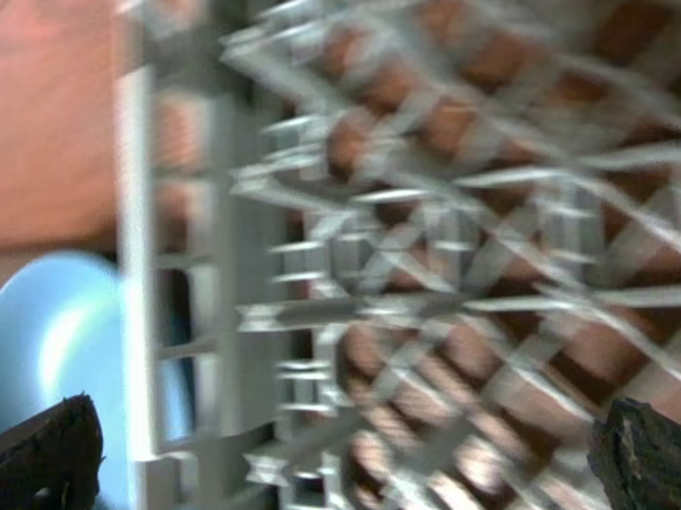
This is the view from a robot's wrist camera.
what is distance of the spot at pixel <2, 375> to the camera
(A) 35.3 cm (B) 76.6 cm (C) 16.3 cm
(A) 35.3 cm
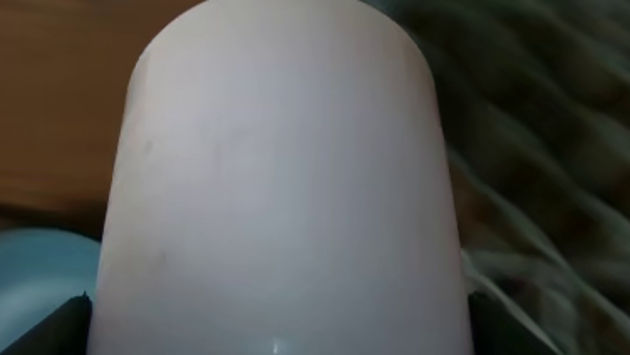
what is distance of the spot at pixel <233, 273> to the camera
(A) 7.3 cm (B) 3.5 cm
(A) 7.3 cm
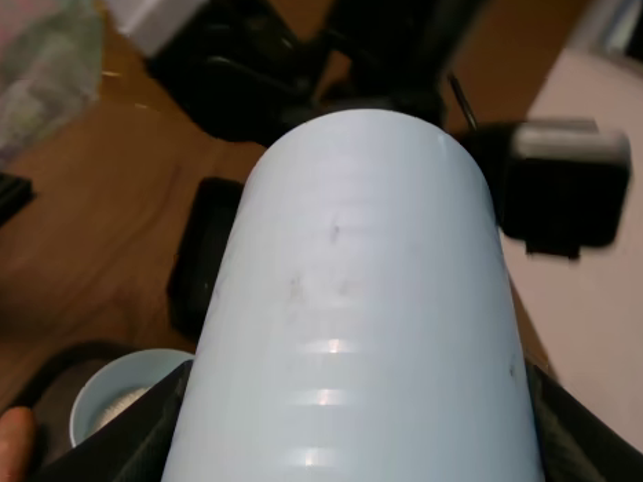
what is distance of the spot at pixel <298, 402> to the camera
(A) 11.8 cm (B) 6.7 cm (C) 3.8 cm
(B) 6.7 cm
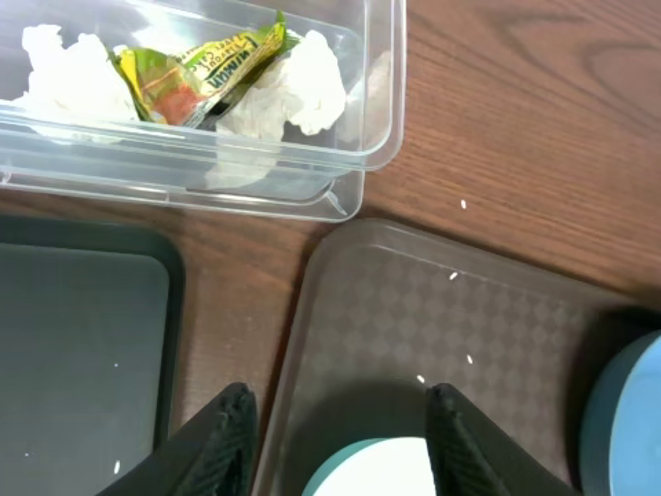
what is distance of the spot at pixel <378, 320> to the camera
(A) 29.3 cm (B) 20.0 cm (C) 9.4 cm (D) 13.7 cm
(A) 29.3 cm
